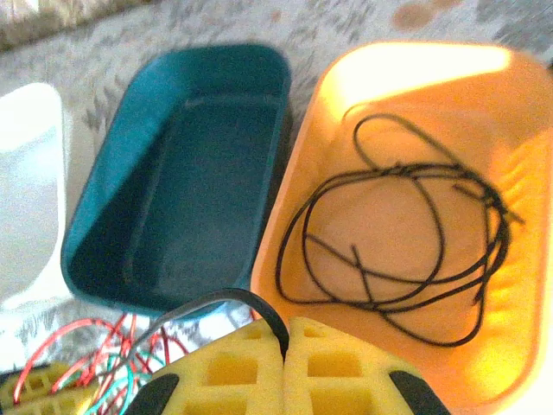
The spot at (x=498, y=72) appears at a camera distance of 24.2 cm.
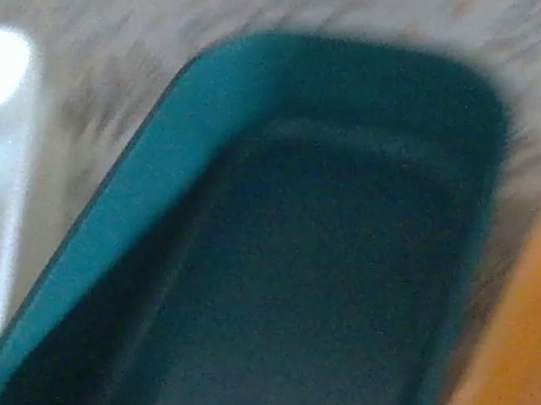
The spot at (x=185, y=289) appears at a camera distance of 31.5 cm.
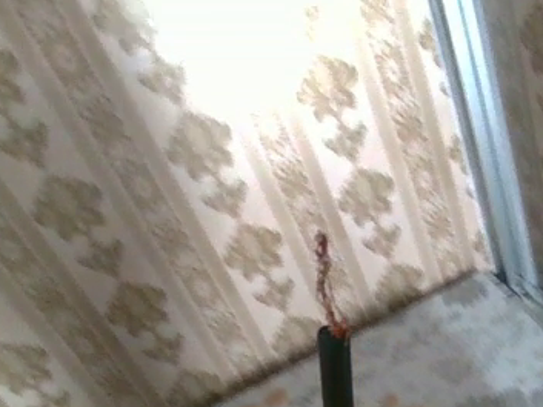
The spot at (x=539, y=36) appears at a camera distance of 51.1 cm.
